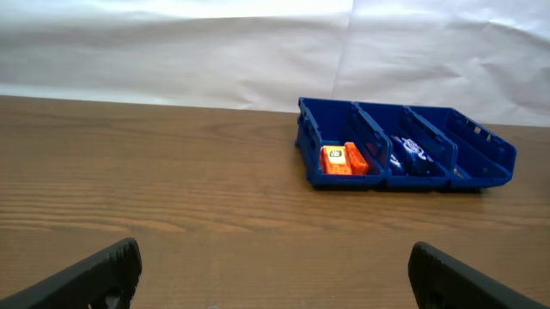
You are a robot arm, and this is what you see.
Ignoring left-right and up-down, how far ahead of the fingers along the tool axis is the blue tray at pixel x=337, y=123?
(A) 8.3 inches (B) 16.3 inches (C) 4.3 inches (D) 31.8 inches
=> (B) 16.3 inches
The gripper needs to line up with the blue tray at pixel x=337, y=123; what side-to-side move does that take?
(A) left 3.8 inches (B) right 3.8 inches
=> (B) right 3.8 inches
